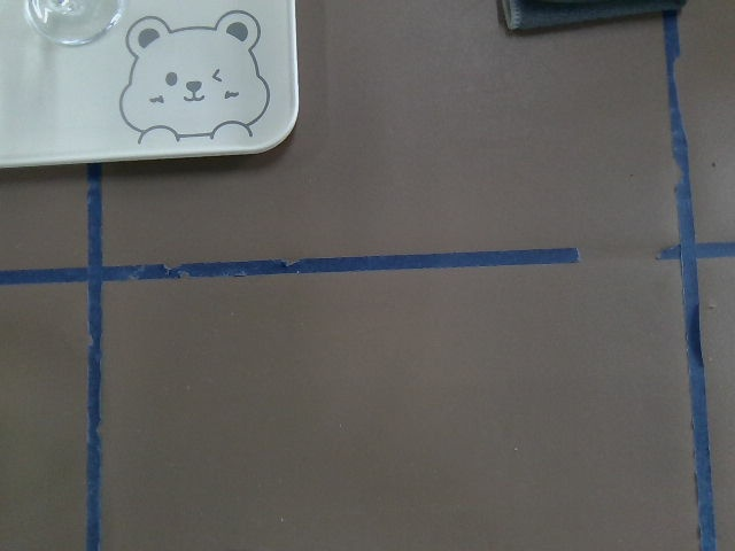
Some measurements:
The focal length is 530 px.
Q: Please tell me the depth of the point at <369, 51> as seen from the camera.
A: 0.367 metres
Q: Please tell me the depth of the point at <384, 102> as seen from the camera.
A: 0.364 metres
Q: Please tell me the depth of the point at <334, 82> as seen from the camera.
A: 0.366 metres
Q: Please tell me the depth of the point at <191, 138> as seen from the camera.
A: 0.364 metres
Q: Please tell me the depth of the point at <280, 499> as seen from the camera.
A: 0.346 metres
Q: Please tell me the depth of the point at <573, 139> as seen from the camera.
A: 0.358 metres
